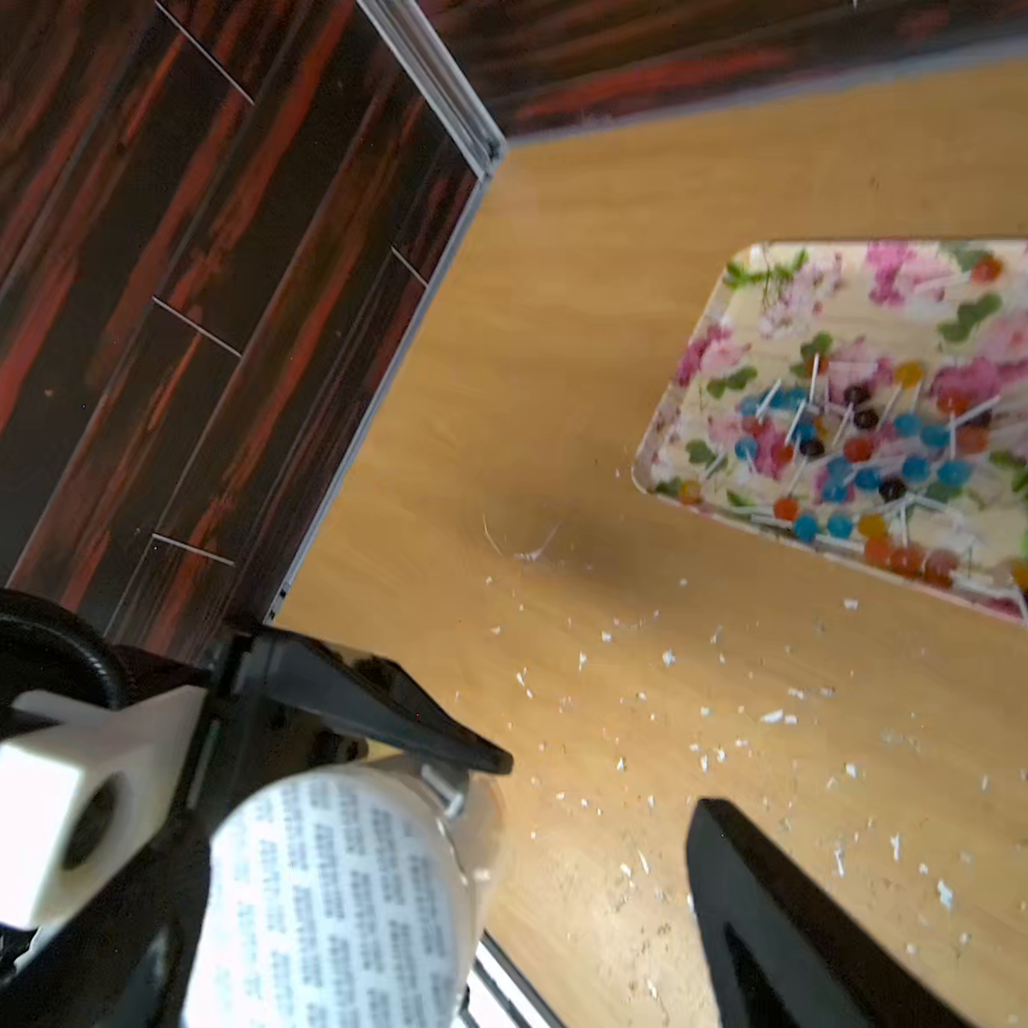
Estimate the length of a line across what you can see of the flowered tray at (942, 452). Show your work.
Physical size ≈ 22.5 cm
Edge pixels: (942, 242), (942, 596)
Apparent size = 596 - 242 = 354 px
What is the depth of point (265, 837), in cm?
11.1
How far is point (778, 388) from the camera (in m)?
0.424
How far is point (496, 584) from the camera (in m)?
0.536
